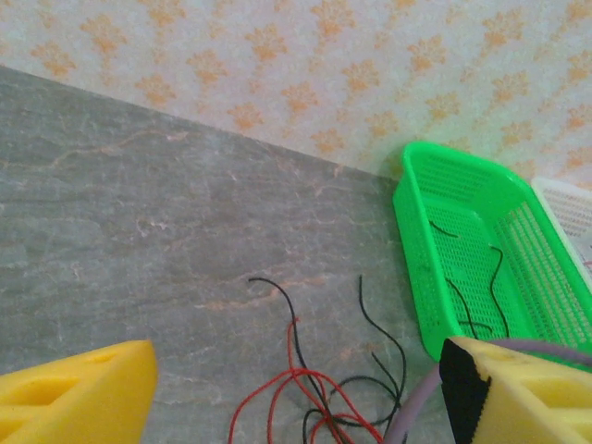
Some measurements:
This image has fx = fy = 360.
From the camera, how far is pixel (250, 80)? Roughly is fine.
Answer:
about 54 centimetres
From the camera, how far is pixel (106, 71)? Roughly is fine.
Answer:
about 53 centimetres
From the camera, how far is pixel (466, 104)? Roughly is fine.
Answer:
about 56 centimetres
From the camera, how far is pixel (490, 166)? Roughly is fine.
Answer:
about 63 centimetres
From the camera, how far is pixel (54, 134)? Roughly is fine.
Answer:
about 49 centimetres
